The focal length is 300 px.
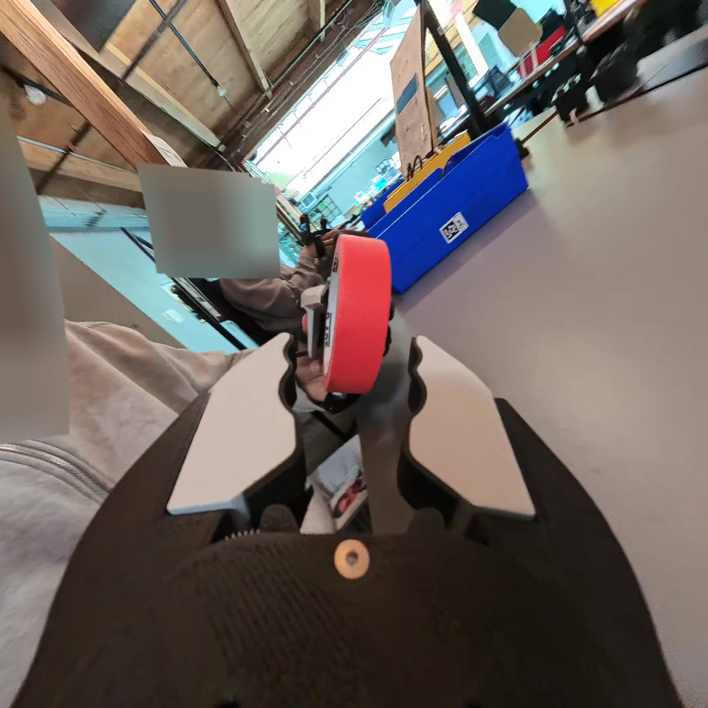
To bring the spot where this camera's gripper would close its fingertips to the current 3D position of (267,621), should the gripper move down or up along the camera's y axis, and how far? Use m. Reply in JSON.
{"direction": "down", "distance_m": 0.046}

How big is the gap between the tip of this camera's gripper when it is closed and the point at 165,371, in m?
0.32

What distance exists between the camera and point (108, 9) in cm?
157.8

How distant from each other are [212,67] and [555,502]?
19.354 feet

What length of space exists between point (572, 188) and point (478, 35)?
6465 millimetres

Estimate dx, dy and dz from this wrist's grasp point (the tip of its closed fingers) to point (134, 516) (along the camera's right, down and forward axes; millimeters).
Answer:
(-44, 40, -86)

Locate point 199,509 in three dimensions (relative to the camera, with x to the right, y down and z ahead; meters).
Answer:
(-0.032, 0.032, 0.062)

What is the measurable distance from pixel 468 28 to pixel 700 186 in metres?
6.60

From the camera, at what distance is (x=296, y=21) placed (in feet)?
14.91

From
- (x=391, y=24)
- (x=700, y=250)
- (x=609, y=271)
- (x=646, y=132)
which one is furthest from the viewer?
(x=391, y=24)

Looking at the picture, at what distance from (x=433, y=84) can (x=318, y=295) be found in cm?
650.9

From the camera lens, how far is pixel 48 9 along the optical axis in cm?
161.3

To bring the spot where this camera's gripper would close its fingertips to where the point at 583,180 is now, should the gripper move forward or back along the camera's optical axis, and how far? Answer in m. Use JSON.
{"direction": "forward", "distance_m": 0.224}

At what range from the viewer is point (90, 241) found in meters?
3.77

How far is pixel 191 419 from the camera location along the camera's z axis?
0.08 meters

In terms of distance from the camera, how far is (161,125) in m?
4.19

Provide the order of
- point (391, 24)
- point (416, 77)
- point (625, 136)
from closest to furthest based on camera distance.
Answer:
point (625, 136), point (416, 77), point (391, 24)

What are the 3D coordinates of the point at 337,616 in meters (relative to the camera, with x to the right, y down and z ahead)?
(-0.002, 0.039, 0.044)

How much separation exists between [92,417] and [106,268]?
4.62 meters

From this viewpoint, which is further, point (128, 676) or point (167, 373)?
point (167, 373)

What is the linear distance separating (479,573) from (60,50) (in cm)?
254.4

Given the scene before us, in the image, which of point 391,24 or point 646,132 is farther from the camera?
point 391,24

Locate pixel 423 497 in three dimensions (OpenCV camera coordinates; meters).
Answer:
(0.017, 0.035, 0.073)

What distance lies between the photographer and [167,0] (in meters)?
2.88

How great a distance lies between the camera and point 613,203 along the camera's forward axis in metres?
0.29

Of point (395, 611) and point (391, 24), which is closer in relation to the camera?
point (395, 611)

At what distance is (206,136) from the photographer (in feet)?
15.18
